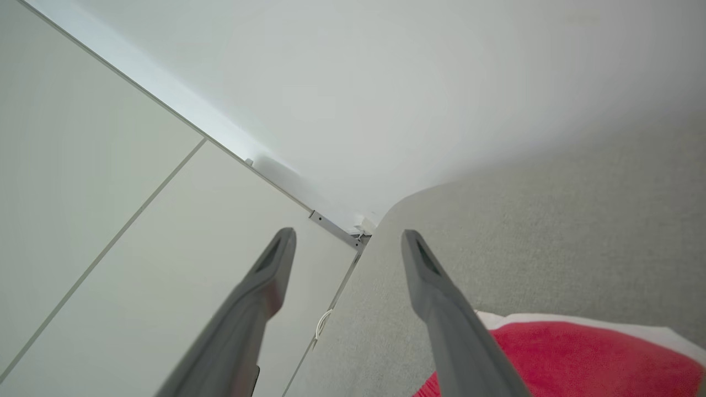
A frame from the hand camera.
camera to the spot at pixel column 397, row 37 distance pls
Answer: 18.9 in
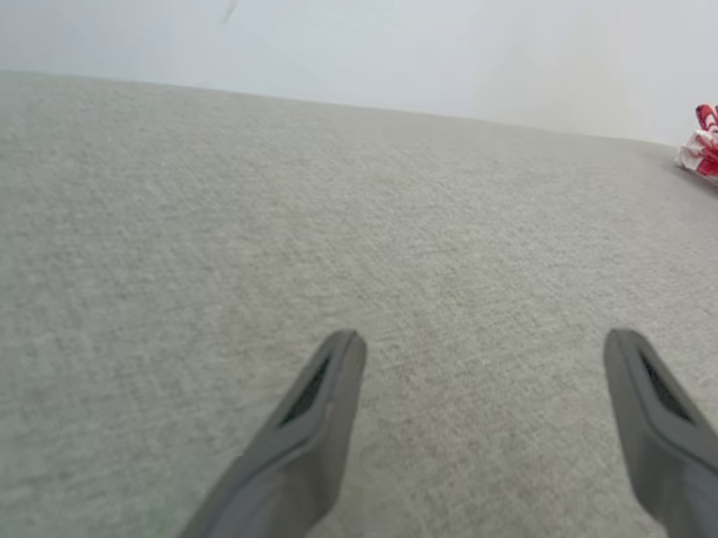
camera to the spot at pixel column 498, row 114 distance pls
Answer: 23.1 in
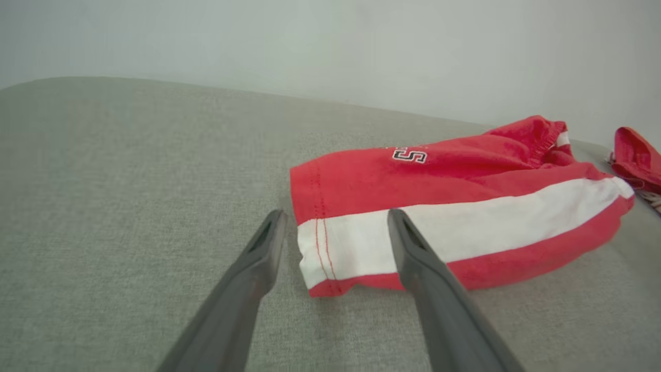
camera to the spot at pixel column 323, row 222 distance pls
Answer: 5.5 in
